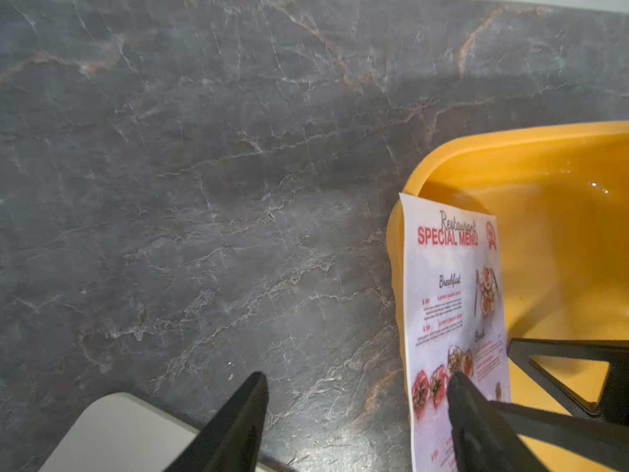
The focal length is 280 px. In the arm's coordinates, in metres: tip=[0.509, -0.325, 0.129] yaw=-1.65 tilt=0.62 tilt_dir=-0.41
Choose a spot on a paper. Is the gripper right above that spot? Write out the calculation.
Paper: pixel (455, 334)
Going straight down, the gripper lands at: (319, 322)
Gap right in the picture: about 0.069 m
Gap up in the picture: about 0.003 m
Picture right, in the arm's axes = (cos(yaw), sin(yaw)) = (cos(-1.65), sin(-1.65)) = (-0.079, -0.997)
Picture up, in the arm's axes = (-sin(yaw), cos(yaw)) = (0.997, -0.079)
Move = gap right * picture right + gap up * picture up = 0.069 * (-0.079, -0.997) + 0.003 * (0.997, -0.079) = (-0.002, -0.069) m
Target = tip + move = (0.509, -0.325) + (-0.002, -0.069) = (0.507, -0.394) m
Distance to move = sqrt((-0.002)^2 + (-0.069)^2) = 0.069 m
Lined up (within 0.02 m)? 0.069 >= 0.02, so no
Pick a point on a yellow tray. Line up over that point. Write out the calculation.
Yellow tray: pixel (586, 191)
Going straight down, the gripper lands at: (319, 322)
Gap right in the picture: about 0.237 m
Gap up in the picture: about 0.100 m
Picture right, in the arm's axes = (cos(yaw), sin(yaw)) = (cos(-1.65), sin(-1.65)) = (-0.079, -0.997)
Picture up, in the arm's axes = (-sin(yaw), cos(yaw)) = (0.997, -0.079)
Move = gap right * picture right + gap up * picture up = 0.237 * (-0.079, -0.997) + 0.100 * (0.997, -0.079) = (0.081, -0.244) m
Target = tip + move = (0.509, -0.325) + (0.081, -0.244) = (0.590, -0.569) m
Distance to move = sqrt(0.081^2 + (-0.244)^2) = 0.257 m
Already lined up (within 0.02 m)? 0.257 >= 0.02, so no
